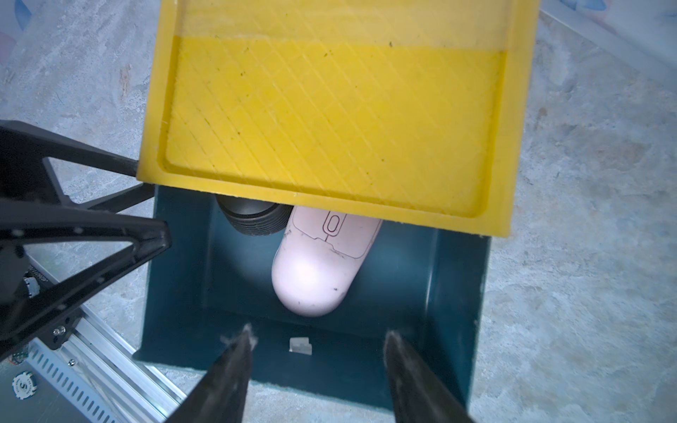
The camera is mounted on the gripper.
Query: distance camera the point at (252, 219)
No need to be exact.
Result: about 16 cm
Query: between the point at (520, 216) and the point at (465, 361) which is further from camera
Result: the point at (520, 216)
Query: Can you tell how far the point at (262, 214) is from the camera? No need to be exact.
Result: about 16 cm
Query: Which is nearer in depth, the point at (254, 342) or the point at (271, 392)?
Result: the point at (254, 342)
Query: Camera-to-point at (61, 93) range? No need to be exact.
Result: about 37 cm
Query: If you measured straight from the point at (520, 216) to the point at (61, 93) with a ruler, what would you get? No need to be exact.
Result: about 70 cm
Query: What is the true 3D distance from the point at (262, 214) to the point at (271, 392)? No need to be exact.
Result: about 30 cm
